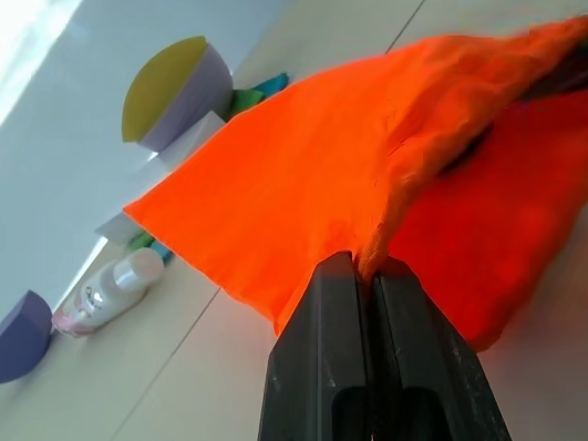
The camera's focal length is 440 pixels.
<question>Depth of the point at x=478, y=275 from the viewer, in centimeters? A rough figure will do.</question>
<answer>11 centimeters or so.</answer>
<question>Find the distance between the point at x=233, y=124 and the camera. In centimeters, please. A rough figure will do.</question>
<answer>Around 24 centimeters.</answer>
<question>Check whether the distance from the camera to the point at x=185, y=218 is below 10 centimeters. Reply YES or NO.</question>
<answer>NO</answer>
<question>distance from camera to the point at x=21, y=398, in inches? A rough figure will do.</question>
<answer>19 inches from the camera.</answer>
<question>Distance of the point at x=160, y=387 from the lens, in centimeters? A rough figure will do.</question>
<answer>I'd estimate 24 centimeters.</answer>
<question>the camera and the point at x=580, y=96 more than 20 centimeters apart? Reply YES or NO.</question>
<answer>NO</answer>
